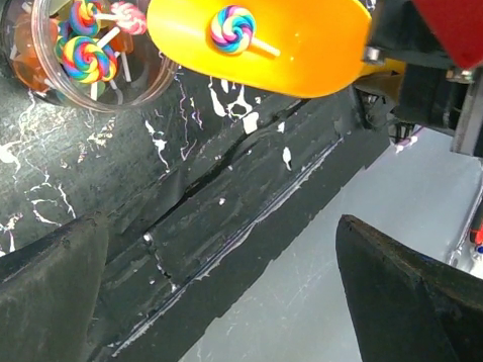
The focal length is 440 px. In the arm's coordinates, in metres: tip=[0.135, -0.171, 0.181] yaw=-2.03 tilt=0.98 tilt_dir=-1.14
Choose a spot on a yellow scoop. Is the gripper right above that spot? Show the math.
Yellow scoop: at (313, 20)
Going straight down, the gripper lands at: (37, 163)
Error right in the picture ≈ 0.111 m
Error up in the picture ≈ 0.083 m
Picture right, in the arm's axes = (cos(yaw), sin(yaw)) = (cos(-2.03), sin(-2.03)) = (-0.443, -0.896)
Picture up, in the arm's axes = (-sin(yaw), cos(yaw)) = (0.896, -0.443)
Move = error right × picture right + error up × picture up = 0.111 × (-0.443, -0.896) + 0.083 × (0.896, -0.443) = (0.025, -0.136) m
New position = tip + move = (0.135, -0.171) + (0.025, -0.136) = (0.160, -0.307) m
Distance to move = √(0.025² + (-0.136)²) = 0.138 m
Lined up (within 0.02 m)? 0.138 ≥ 0.02, so no
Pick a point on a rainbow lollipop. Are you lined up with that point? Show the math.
Rainbow lollipop: at (232, 23)
Going straight down, the gripper lands at: (37, 163)
Error right in the picture ≈ 0.078 m
Error up in the picture ≈ 0.081 m
Picture right, in the arm's axes = (cos(yaw), sin(yaw)) = (cos(-2.03), sin(-2.03)) = (-0.443, -0.896)
Picture up, in the arm's axes = (-sin(yaw), cos(yaw)) = (0.896, -0.443)
Move = error right × picture right + error up × picture up = 0.078 × (-0.443, -0.896) + 0.081 × (0.896, -0.443) = (0.038, -0.106) m
New position = tip + move = (0.135, -0.171) + (0.038, -0.106) = (0.173, -0.277) m
Distance to move = √(0.038² + (-0.106)²) = 0.113 m
Lined up (within 0.02 m)? 0.113 ≥ 0.02, so no
